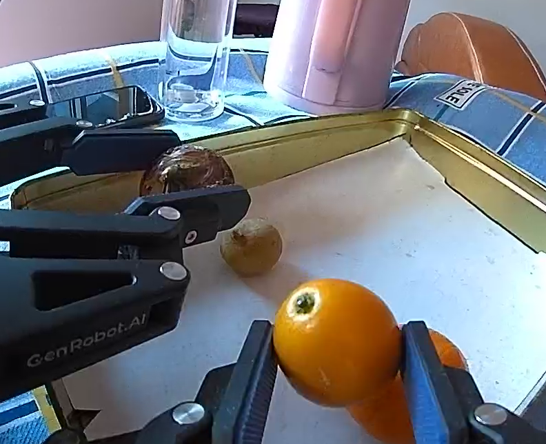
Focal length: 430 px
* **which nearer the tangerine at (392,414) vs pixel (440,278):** the tangerine at (392,414)
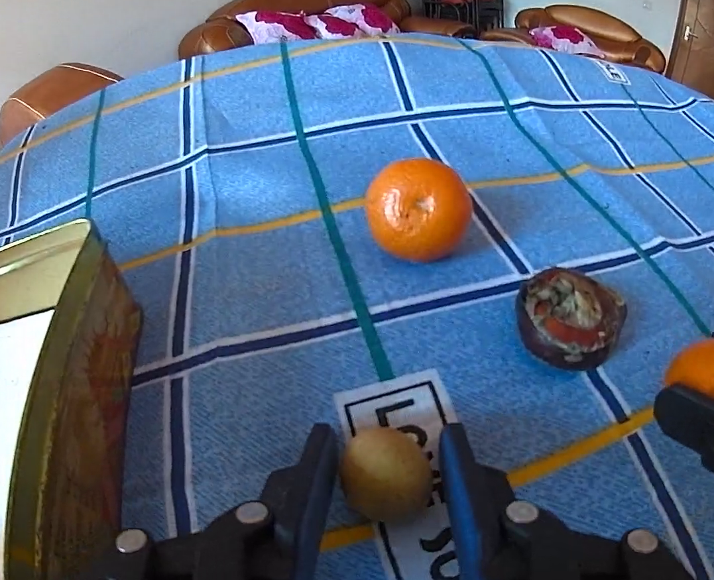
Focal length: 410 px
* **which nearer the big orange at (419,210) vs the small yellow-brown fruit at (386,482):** the small yellow-brown fruit
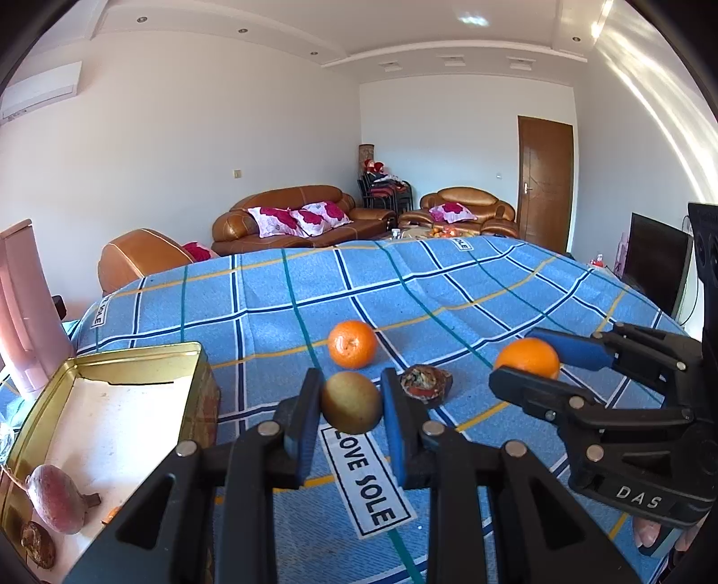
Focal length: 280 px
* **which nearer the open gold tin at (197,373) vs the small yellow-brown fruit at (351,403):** the small yellow-brown fruit
